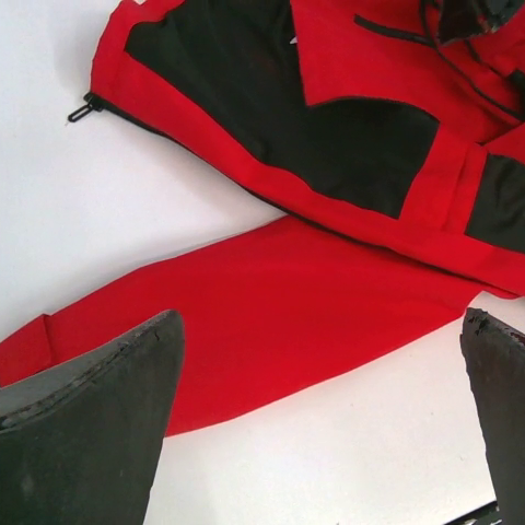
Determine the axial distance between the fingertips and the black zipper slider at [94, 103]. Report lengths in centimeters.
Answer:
Looks like 33.6 centimeters.
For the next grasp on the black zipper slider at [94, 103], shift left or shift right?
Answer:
That's left.
